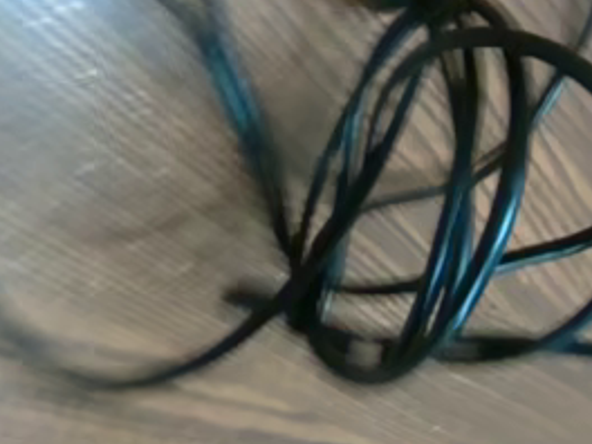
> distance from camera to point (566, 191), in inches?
Measured from the camera, point (566, 191) is 14.0 inches away.
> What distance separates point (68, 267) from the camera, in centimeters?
The camera sees point (68, 267) at a depth of 23.4 centimeters.
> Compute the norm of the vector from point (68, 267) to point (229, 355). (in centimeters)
The direct distance between point (68, 267) and point (229, 355) works out to 8.2 centimeters.
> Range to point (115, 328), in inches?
In this image, the depth of point (115, 328) is roughly 10.0 inches.
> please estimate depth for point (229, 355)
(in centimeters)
The range from the camera to point (229, 355) is 28.8 centimeters.
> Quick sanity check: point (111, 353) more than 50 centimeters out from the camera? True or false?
False.
